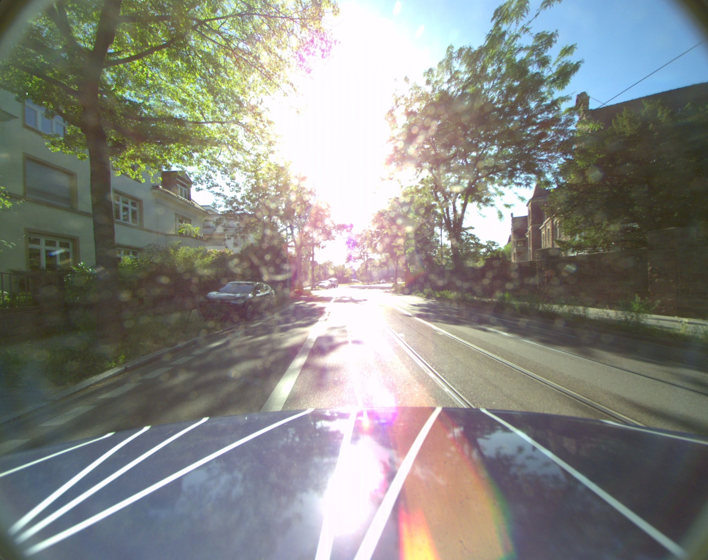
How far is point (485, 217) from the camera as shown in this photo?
18.6m

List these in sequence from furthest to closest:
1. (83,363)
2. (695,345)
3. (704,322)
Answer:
1. (704,322)
2. (695,345)
3. (83,363)

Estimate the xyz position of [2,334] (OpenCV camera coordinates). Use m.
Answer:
(-8.49, 1.24, 5.99)

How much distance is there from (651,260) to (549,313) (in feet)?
12.3

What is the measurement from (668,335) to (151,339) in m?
12.9

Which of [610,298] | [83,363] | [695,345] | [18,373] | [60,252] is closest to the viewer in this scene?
[18,373]

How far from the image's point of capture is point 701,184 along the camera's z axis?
1045 centimetres

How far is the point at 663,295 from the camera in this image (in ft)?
26.3

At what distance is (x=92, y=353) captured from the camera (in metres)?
5.07

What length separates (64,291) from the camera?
24.2 feet

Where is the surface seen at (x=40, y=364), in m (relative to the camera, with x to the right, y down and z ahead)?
(-5.81, 1.50, 4.59)

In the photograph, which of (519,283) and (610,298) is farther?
(519,283)

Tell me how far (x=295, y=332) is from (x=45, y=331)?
669cm

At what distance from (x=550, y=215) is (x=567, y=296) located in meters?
6.63

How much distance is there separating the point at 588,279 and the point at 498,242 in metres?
72.5

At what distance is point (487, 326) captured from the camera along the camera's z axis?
8.75 meters

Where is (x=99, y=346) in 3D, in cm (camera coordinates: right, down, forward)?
(-529, 130, 513)

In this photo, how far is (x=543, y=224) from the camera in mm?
54356

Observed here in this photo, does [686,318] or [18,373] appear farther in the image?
[686,318]

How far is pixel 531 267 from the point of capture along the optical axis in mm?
13817

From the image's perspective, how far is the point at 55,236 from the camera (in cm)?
1148

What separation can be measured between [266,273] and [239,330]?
19117mm

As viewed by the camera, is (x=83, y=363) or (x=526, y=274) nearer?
(x=83, y=363)
